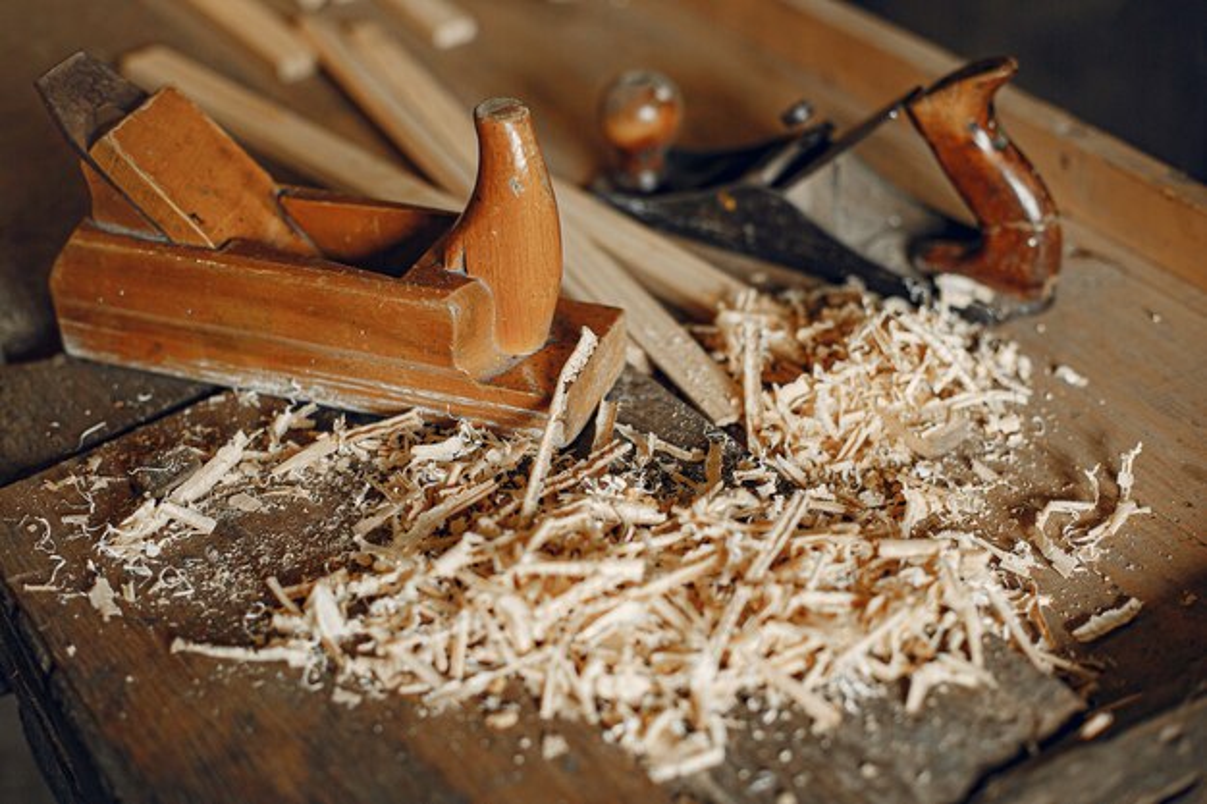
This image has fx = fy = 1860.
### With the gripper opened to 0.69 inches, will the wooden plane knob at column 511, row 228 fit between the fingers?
No

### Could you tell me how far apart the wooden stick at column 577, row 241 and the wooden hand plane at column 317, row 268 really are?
7.0 inches

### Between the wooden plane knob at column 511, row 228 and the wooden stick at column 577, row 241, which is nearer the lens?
The wooden plane knob

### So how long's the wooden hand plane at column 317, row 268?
8.6 inches

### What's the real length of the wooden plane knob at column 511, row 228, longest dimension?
3.8 inches

